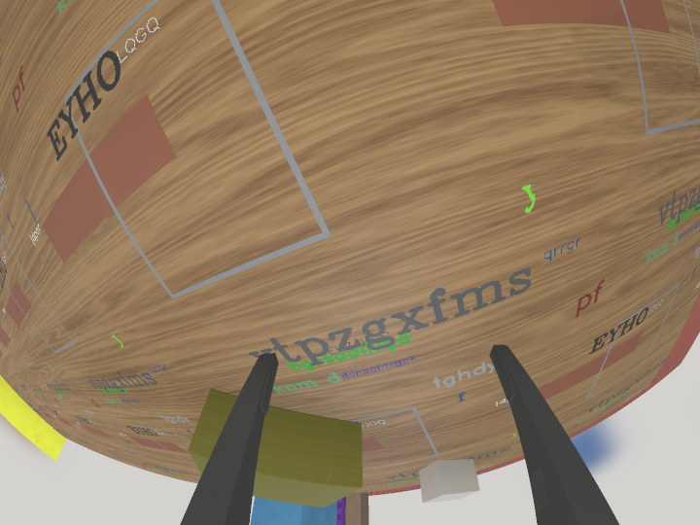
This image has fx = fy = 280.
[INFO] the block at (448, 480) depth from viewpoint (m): 0.17
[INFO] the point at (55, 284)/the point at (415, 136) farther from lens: point at (55, 284)
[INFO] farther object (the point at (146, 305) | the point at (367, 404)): point at (367, 404)
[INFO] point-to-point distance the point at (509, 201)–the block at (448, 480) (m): 0.21
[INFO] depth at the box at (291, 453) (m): 0.11
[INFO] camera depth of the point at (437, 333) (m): 0.10
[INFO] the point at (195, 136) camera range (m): 0.07
